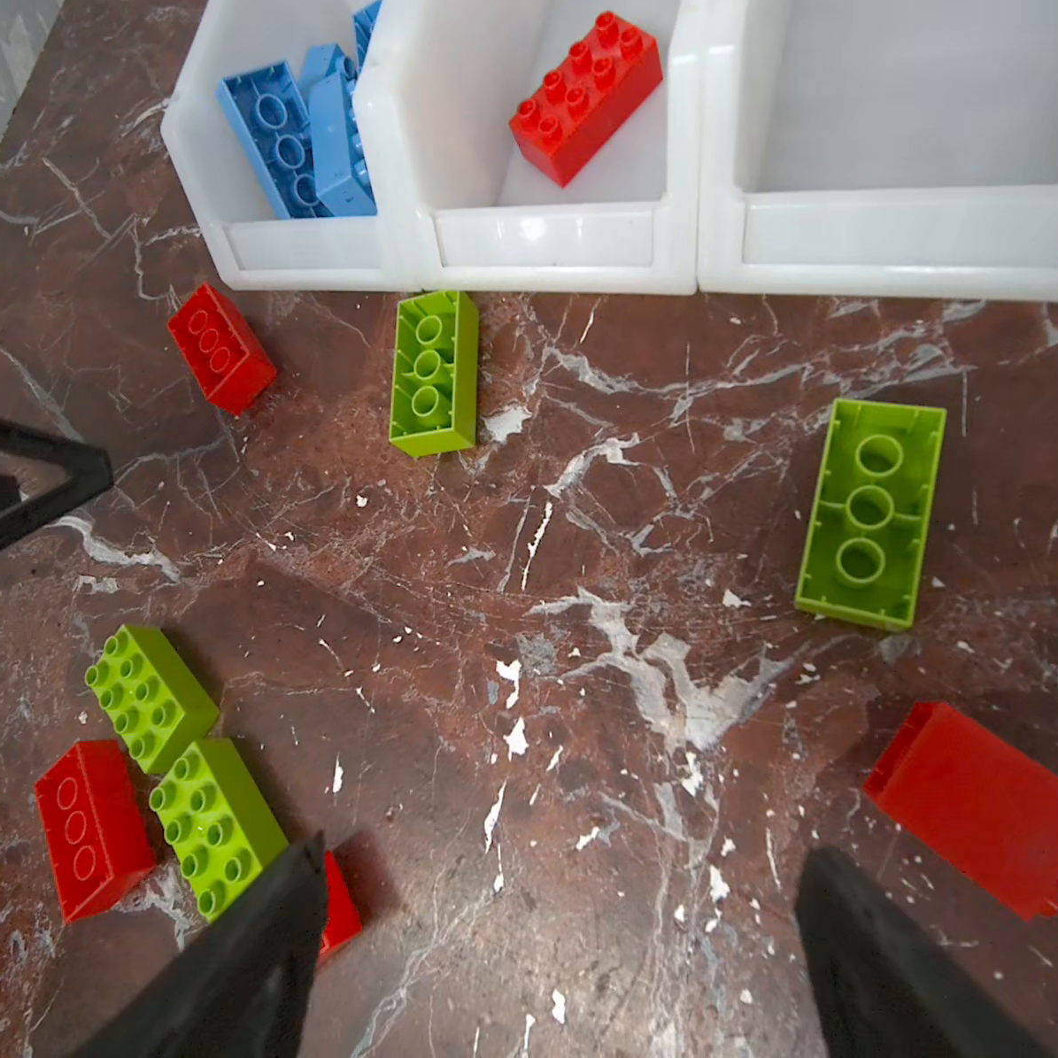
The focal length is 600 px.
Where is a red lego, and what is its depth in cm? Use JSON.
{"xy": [595, 89], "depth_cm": 26.0}
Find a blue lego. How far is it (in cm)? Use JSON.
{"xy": [341, 170], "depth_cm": 26.6}
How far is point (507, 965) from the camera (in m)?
0.212
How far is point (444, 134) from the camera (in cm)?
24.4
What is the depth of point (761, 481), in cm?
21.9
